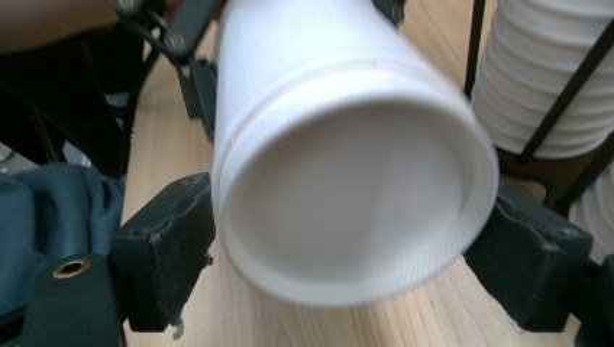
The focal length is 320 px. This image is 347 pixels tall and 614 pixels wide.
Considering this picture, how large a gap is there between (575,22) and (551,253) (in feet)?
0.45

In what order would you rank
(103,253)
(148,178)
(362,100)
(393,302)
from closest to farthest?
(362,100) → (393,302) → (103,253) → (148,178)

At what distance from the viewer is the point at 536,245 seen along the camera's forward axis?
63 mm

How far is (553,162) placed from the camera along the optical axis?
0.682ft

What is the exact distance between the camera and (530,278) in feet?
0.21

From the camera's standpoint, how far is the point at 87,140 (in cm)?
40.7

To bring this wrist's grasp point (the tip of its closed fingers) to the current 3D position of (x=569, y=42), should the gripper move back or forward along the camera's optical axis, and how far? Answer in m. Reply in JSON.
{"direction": "forward", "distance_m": 0.034}

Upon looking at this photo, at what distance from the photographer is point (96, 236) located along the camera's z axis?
0.875ft

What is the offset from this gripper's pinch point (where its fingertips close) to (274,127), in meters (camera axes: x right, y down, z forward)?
(-0.015, -0.016, -0.049)

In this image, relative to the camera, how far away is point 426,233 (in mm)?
88

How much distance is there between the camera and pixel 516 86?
0.593ft

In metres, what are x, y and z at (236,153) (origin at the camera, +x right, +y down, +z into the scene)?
(-0.015, -0.004, 0.067)

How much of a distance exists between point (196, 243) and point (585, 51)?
0.612 feet

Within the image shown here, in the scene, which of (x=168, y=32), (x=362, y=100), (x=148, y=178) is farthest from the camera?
(x=148, y=178)

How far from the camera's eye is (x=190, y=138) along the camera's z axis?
31.8cm

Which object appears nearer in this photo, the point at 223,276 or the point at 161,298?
the point at 161,298

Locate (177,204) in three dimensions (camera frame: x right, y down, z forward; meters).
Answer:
(-0.030, 0.007, 0.073)

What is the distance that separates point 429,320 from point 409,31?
0.28 m

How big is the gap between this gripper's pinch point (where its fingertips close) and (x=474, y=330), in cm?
13.6

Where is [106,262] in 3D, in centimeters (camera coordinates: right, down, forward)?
(-4.0, 1.8, 6.3)

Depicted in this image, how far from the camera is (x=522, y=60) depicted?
0.554 feet

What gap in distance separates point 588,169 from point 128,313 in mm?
212

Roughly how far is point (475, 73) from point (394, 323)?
0.18 metres

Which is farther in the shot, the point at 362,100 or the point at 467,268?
the point at 467,268

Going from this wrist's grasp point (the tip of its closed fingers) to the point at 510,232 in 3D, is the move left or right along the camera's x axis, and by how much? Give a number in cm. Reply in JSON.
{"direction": "right", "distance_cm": 3.7}

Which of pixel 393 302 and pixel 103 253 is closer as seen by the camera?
pixel 393 302

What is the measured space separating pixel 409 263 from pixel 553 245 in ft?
0.12
